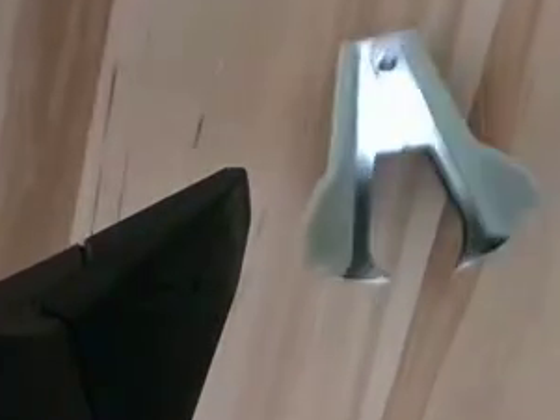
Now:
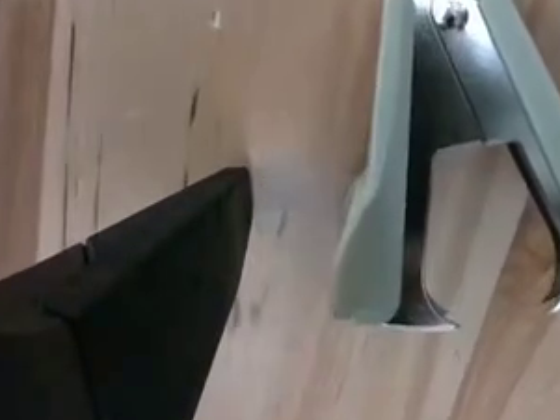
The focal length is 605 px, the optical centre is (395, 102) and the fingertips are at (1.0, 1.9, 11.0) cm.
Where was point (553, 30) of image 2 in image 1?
[458, 75]
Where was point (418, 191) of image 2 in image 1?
[364, 185]
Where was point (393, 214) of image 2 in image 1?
[346, 198]
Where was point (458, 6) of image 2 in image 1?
[390, 54]
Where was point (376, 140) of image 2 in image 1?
[333, 148]
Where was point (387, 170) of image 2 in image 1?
[341, 165]
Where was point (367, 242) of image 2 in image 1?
[327, 214]
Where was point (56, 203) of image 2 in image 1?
[88, 206]
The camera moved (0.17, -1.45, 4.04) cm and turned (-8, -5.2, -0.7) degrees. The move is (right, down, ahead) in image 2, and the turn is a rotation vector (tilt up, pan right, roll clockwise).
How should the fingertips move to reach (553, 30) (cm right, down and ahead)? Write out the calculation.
Match in image 1: (458, 75)
Lens distortion: small
With the camera's turn undone = (458, 75) rotated by (8, 5.2, 0.7) degrees = (517, -11)
Disparity in y = -11 − 30 = -41 px
Pixels from centre = -11 − 102 = -113 px
Depth = (focal length × move down − pixels from centre × move ahead) ÷ disparity = (605 × (-1.45) − (-113) × 4.04) ÷ (-41) = (-877.25 − (-456.52)) ÷ (-41) = -420.73 ÷ (-41) = 10.3 cm
Right of the camera = (x − centre x) × depth ÷ focal length = (553 − 395) × 10.3 ÷ 605 = 2.7 cm
Down from the camera = (y − centre y) × depth ÷ focal length = (30 − 102) × 10.3 ÷ 605 = -1.2 cm
From the fingertips = (right, down, depth) − fingertips = (2.7, -1.2, 10.3) − (1.0, 1.9, 11.0) = (1.7, -3.1, -0.7) cm
If I closed now, would that point be between the fingertips? no
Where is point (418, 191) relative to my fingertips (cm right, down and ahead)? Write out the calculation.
Match in image 1: (364, 185)
Lens distortion: small
With the camera's turn undone = (364, 185) rotated by (8, 5.2, 0.7) degrees = (419, 100)
Disparity in y = 100 − 191 = -91 px
Pixels from centre = 100 − 102 = -2 px
Depth = (focal length × move down − pixels from centre × move ahead) ÷ disparity = (605 × (-1.45) − (-2) × 4.04) ÷ (-91) = (-877.25 − (-8.08)) ÷ (-91) = -869.17 ÷ (-91) = 9.6 cm
Right of the camera = (x − centre x) × depth ÷ focal length = (418 − 395) × 9.6 ÷ 605 = 0.4 cm
Down from the camera = (y − centre y) × depth ÷ focal length = (191 − 102) × 9.6 ÷ 605 = 1.4 cm
From the fingertips = (right, down, depth) − fingertips = (0.4, 1.4, 9.6) − (1.0, 1.9, 11.0) = (-0.6, -0.5, -1.4) cm
If I closed now, would that point be between the fingertips? yes
